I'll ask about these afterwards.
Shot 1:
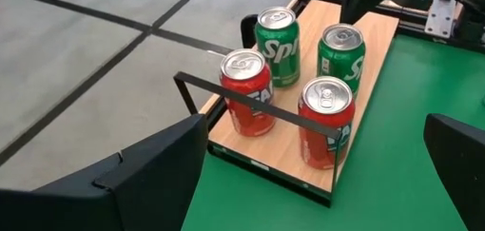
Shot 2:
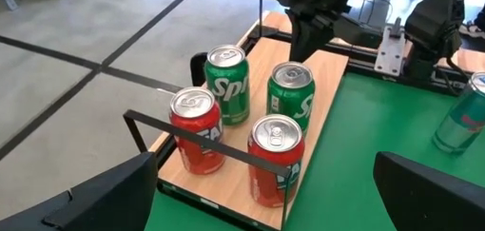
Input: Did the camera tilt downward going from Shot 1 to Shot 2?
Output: no
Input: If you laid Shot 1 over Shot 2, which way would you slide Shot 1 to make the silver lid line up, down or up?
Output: down
